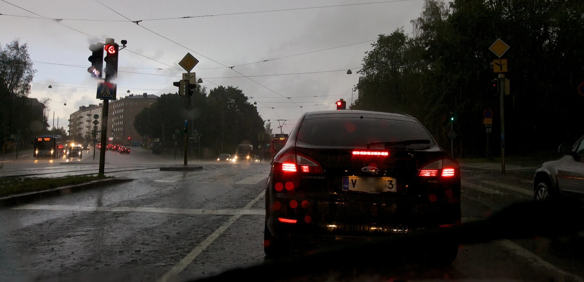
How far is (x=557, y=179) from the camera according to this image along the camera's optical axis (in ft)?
22.0

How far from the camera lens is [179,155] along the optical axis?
78.9 m

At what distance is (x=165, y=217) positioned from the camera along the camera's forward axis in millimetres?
6688

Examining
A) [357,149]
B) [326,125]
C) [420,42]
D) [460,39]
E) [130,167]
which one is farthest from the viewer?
[420,42]

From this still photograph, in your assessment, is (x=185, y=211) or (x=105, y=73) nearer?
(x=185, y=211)

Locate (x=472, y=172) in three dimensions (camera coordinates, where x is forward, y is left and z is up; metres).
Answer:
(18.81, -7.63, -1.32)

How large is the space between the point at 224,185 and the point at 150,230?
6325 mm

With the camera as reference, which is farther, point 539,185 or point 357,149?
point 539,185

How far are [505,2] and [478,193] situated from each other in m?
29.4

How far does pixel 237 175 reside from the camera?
1672 cm

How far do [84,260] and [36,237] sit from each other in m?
1.47

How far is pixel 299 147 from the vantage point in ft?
13.3

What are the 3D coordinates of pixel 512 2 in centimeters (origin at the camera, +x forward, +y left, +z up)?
(3409, -1686, 1062)

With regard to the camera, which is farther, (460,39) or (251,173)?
(460,39)

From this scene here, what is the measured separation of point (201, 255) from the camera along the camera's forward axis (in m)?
4.42

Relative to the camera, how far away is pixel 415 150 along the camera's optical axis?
3.93 metres

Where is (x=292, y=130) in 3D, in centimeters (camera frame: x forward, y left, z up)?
(482, -1, 11)

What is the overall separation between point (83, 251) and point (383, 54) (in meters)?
50.9

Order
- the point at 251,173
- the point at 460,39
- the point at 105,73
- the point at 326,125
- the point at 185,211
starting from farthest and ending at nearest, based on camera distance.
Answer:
the point at 460,39 > the point at 251,173 > the point at 105,73 > the point at 185,211 > the point at 326,125

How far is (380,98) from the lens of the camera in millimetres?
50844

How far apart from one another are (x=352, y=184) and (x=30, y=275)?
110 inches

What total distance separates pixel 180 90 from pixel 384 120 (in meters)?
17.2

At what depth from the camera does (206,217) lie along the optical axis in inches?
268
